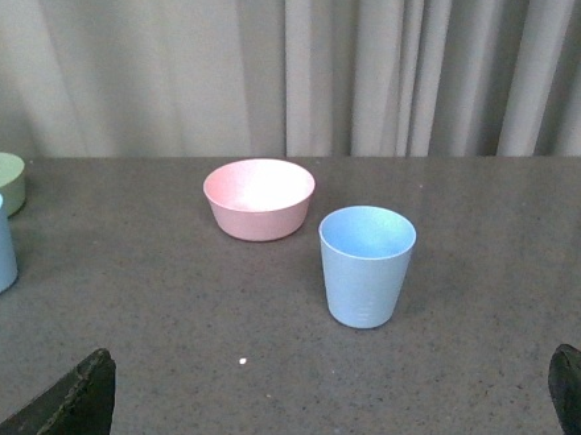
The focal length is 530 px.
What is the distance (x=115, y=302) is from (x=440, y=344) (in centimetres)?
28.9

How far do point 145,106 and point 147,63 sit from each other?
61 millimetres

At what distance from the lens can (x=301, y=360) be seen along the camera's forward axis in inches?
16.21

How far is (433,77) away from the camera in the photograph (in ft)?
2.202

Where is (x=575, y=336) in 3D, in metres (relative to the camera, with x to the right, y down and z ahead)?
(0.239, 0.100, 0.436)

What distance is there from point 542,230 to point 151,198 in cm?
45.6

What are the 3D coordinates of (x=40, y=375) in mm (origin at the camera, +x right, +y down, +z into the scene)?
(-194, 123, 399)

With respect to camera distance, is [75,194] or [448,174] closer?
[75,194]

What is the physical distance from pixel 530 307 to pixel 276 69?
16.70 inches

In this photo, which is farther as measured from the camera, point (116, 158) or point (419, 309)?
point (116, 158)

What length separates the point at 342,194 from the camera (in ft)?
2.158

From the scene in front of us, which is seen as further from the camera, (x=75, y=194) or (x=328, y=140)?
(x=328, y=140)

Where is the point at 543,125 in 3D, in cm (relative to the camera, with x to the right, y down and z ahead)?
(35.0, -12.7, 73.5)

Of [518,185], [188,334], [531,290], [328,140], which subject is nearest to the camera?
[188,334]

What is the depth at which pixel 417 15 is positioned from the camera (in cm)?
62.2

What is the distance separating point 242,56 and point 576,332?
48.2cm

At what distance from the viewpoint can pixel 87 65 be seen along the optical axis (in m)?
0.694

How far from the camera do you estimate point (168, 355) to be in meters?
0.418

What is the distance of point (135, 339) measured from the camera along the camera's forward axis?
43.3 centimetres

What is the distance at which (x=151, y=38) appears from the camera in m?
0.681

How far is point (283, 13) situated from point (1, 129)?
44.4 centimetres

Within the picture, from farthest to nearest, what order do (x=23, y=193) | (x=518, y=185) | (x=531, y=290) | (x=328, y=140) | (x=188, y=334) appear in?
(x=328, y=140) → (x=518, y=185) → (x=23, y=193) → (x=531, y=290) → (x=188, y=334)

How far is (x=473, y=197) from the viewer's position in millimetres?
650
